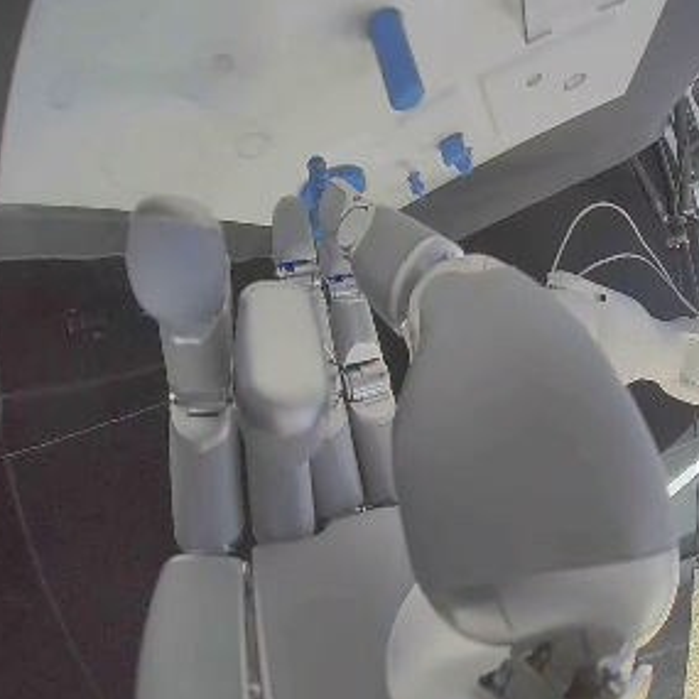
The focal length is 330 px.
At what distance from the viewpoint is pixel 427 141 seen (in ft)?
0.86

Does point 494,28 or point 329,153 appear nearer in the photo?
point 494,28

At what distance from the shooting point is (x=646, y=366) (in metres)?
0.31

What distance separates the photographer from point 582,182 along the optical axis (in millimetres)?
580

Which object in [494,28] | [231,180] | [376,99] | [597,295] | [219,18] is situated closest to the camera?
[219,18]

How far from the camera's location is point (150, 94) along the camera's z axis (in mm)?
133

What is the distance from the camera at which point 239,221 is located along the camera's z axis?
0.30 metres

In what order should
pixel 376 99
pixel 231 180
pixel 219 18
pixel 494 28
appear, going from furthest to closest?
1. pixel 231 180
2. pixel 376 99
3. pixel 494 28
4. pixel 219 18

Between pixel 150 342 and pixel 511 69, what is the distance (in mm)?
810

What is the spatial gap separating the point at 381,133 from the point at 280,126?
0.274 ft

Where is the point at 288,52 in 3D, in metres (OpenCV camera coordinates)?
(-0.037, -0.117, 0.140)

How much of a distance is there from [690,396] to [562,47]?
0.45m

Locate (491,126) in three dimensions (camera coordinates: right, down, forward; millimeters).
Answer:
(127, -166, 255)

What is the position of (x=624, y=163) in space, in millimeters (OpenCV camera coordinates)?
(619, -340, 526)

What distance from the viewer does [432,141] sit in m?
0.26

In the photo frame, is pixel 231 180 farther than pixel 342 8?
Yes

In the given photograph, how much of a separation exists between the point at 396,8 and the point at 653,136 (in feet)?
2.07

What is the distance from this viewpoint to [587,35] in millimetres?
147

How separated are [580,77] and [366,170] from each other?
0.683 feet

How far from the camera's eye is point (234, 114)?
170 millimetres

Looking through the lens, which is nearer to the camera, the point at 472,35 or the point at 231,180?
the point at 472,35

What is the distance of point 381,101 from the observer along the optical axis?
197mm
